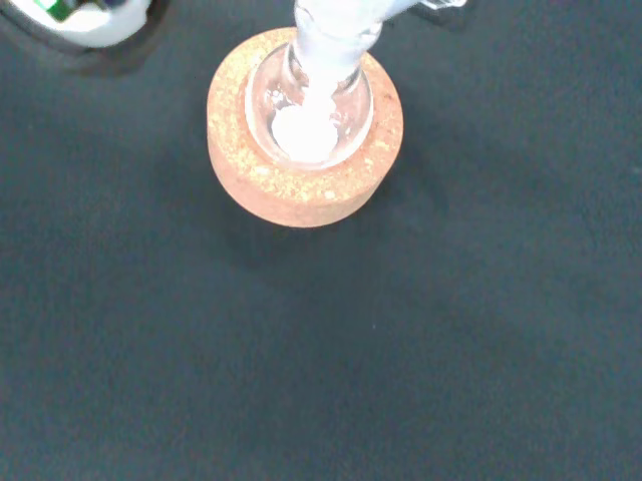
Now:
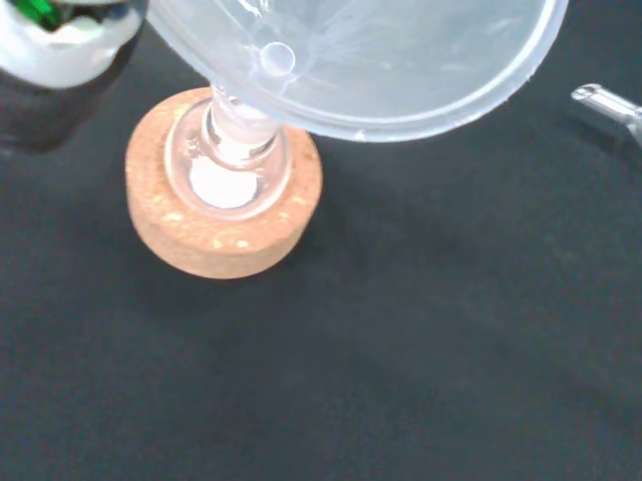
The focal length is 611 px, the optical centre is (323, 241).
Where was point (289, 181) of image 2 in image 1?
[372, 125]
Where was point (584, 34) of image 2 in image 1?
out of view
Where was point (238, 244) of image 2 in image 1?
[325, 195]
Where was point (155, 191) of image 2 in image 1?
[240, 146]
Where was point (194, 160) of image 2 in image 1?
[277, 112]
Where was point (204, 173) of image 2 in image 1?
[288, 125]
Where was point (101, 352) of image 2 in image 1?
[199, 304]
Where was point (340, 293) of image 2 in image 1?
[422, 235]
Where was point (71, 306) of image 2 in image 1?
[166, 261]
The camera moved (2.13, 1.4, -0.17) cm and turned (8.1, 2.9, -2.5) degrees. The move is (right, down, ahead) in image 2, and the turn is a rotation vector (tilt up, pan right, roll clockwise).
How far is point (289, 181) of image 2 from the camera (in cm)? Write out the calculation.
Match in image 1: (372, 125)
Lens distortion: small
Corrected for the turn = (372, 125) rotated by (-8.1, -2.9, 2.5) degrees = (343, 214)
Disparity in x = 343 - 289 = 54 px
Pixels from centre = 343 - 323 = 20 px
Depth = (focal length * move right - pixels from centre * move ahead) / disparity = (611 * 2.13 - 20 * (-0.17)) / 54 = (1301.43 - (-3.4)) / 54 = 1304.83 / 54 = 24.2 cm
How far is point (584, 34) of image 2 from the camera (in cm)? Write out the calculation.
Match in image 1: out of view, so can't triangulate
Depth by eye: about 38.1 cm
